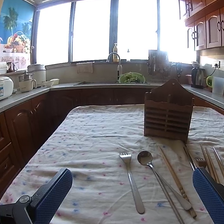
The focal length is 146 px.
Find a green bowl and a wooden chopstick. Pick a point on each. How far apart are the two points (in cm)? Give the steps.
Green bowl: pixel (132, 78), depth ≈ 163.6 cm
Wooden chopstick: pixel (174, 177), depth ≈ 28.7 cm
Gap across the image ≈ 67.6 cm
Depth gap = 163.6 − 28.7 = 134.9 cm
Straight-line distance = √(gap across the image² + depth gap²) = √(67.6² + 134.9²) = 150.9 cm
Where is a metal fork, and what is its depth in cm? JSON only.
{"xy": [133, 179], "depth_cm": 28.1}
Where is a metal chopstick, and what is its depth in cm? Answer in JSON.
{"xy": [170, 199], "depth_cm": 22.9}
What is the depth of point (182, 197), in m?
0.234
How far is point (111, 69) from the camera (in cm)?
183.4
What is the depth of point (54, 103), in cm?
142.1
